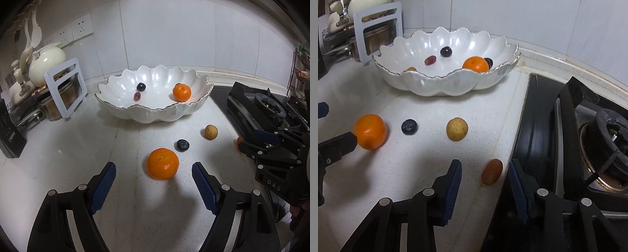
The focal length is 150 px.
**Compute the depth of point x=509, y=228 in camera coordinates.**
11.3 cm

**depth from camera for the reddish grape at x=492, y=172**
14.5 cm

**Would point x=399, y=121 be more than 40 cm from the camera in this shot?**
No

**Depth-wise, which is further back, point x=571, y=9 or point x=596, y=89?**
Point x=596, y=89

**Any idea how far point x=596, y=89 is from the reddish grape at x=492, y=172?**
39.0 cm

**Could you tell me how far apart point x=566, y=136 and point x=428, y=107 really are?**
19.6 cm

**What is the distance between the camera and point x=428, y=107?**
22.8 cm

